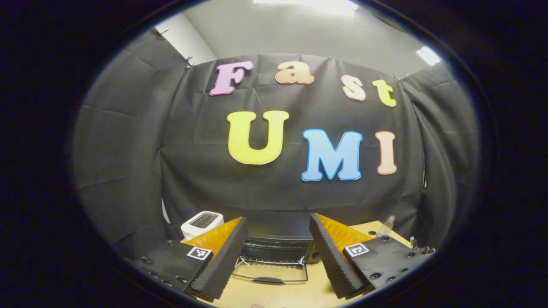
(1) From the camera, how far is the spot at pixel (238, 199) (centimeters)? Digits only.
Solution: 73.0
(2) Let me know the depth of the black electric oven located at (276, 249). I need it in centimeters. Digits only.
Solution: 46.9
(3) Let me know whether the spot at pixel (209, 121) is farther from the camera than 40cm. (Y/N)
Solution: Y
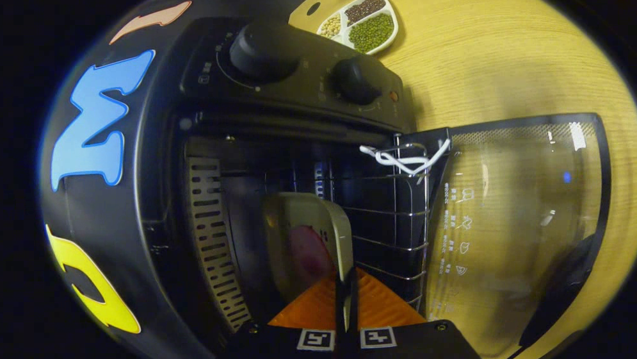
(4) From the camera, how far is the spot at pixel (440, 257) (centimeters)? Digits only.
Solution: 14.1
(5) Let me know the depth of the spot at pixel (467, 303). I need it in centimeters. Digits only.
Solution: 11.3
(6) Let me know whether the spot at pixel (413, 75) is farther from the camera than 10cm. (Y/N)
Solution: Y
